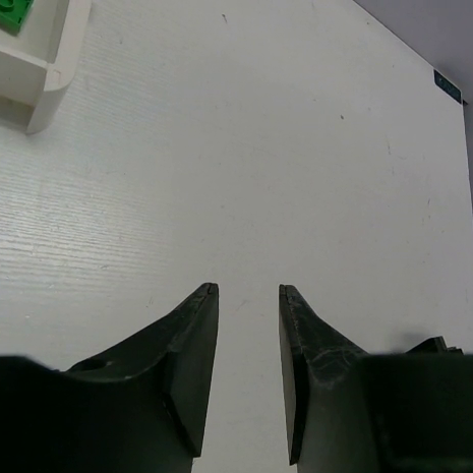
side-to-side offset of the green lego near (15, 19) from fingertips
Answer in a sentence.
Lining my fingers up with the green lego near (15, 19) takes a sideways move of 7.3 inches to the left.
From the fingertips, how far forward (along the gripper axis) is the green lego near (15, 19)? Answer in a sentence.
The gripper's remaining advance to be level with the green lego near (15, 19) is 9.5 inches.
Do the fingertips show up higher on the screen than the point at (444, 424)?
Yes.
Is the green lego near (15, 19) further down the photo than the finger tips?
No.
